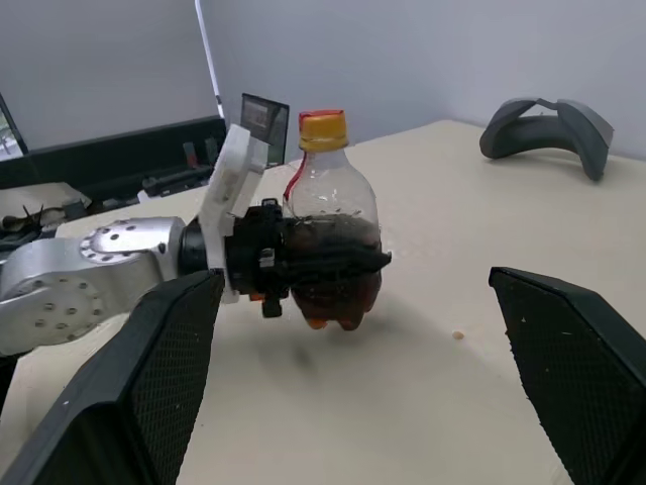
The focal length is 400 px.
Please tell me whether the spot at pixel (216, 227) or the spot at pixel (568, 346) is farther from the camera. the spot at pixel (216, 227)
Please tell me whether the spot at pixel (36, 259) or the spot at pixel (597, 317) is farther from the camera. the spot at pixel (36, 259)
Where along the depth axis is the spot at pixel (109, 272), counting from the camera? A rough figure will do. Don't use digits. two hundred forty millimetres
